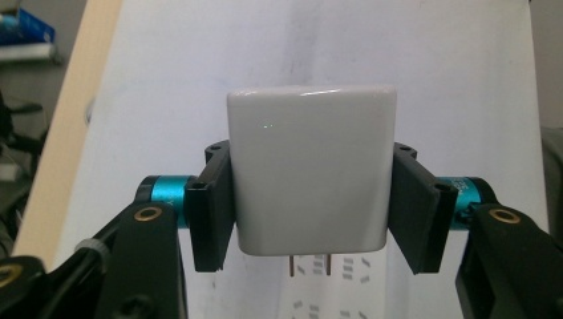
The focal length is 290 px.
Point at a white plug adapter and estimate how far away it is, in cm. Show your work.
Pixel: (311, 133)
Edge pixels: (233, 170), (391, 170)
Span in the image = 391 − 233 = 158 px
Actual span ≈ 4.5 cm
Depth = focal length × actual span ÷ span in the image = 290 × 4.5 ÷ 158 = 8.3 cm
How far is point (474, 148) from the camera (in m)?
0.27
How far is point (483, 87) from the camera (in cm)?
28.0
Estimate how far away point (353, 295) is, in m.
0.24
